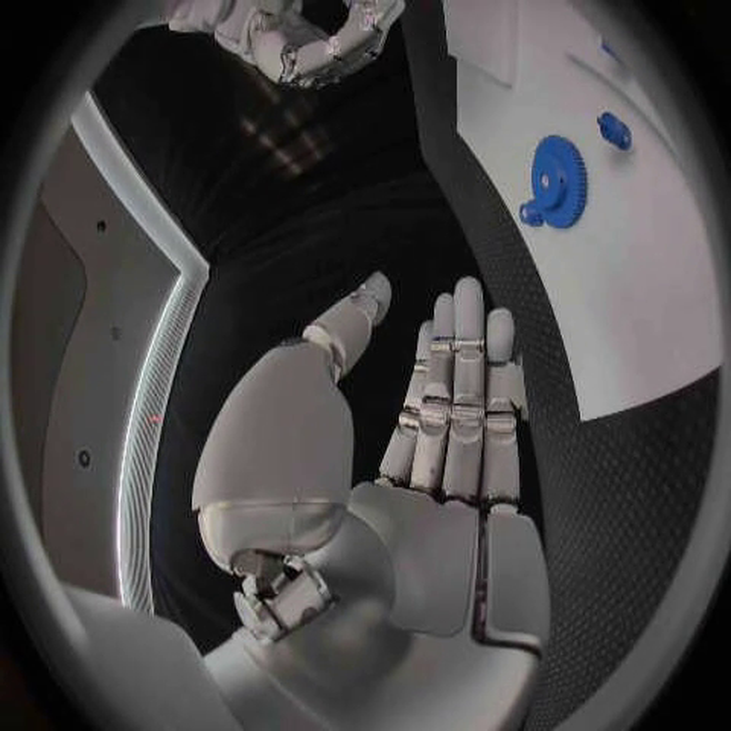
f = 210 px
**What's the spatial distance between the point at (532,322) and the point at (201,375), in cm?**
roughly 164.2cm

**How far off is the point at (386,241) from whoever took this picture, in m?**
roughly 0.915m

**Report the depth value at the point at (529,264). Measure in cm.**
roughly 18.0cm

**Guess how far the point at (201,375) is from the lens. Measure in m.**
roughly 1.154m

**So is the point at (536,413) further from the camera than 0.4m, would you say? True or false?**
false

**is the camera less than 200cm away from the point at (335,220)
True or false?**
true

